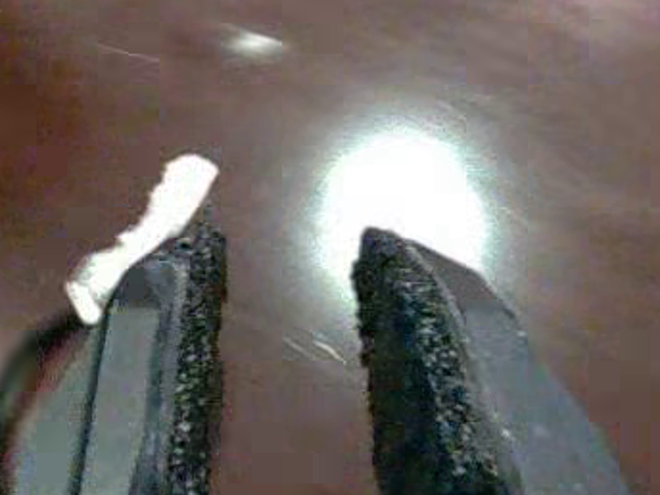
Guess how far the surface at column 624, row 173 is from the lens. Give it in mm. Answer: 193 mm.
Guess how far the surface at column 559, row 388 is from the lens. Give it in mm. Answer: 83 mm.
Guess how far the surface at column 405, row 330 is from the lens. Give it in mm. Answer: 87 mm.
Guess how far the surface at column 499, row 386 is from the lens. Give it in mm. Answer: 79 mm.
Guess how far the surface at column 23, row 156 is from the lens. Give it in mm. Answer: 225 mm.
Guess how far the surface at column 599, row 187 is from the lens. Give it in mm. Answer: 193 mm.
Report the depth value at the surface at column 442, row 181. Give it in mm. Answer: 201 mm.
